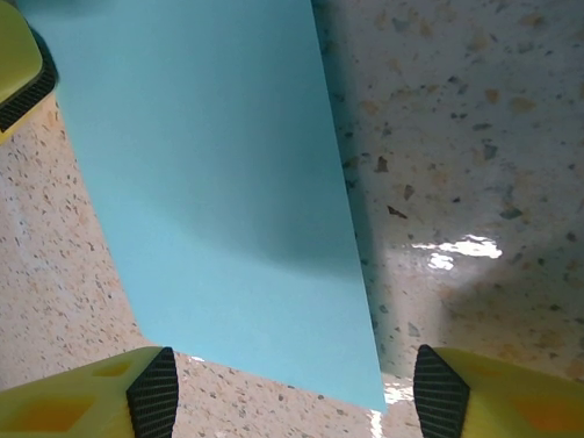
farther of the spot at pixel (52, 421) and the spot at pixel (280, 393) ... The spot at pixel (280, 393)
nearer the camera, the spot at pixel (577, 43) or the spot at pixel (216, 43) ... The spot at pixel (577, 43)
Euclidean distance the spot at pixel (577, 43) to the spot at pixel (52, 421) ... 9.6 centimeters
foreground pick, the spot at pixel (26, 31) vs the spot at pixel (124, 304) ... The spot at pixel (26, 31)
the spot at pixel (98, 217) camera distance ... 14.9 centimeters
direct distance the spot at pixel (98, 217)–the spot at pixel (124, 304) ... 3.8 centimeters
